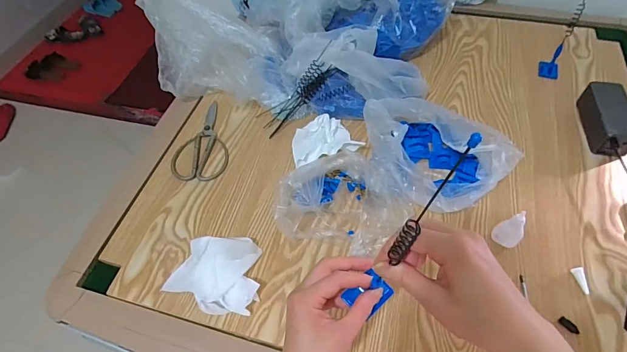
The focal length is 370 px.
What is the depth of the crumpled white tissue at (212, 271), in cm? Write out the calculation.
Opposite edges: (162, 285), (260, 285)
Actual size ≈ 13.1 cm
Size in the image = 260 − 162 = 98 px
Depth = focal length × actual size / size in the image = 370 × 13.1 / 98 = 49.5 cm
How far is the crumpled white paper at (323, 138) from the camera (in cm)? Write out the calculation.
Opposite edges: (294, 163), (364, 142)
Actual size ≈ 12.6 cm
Size in the image = √((364 − 294)² + (163 − 142)²) = 73 px
Depth = focal length × actual size / size in the image = 370 × 12.6 / 73 = 63.9 cm
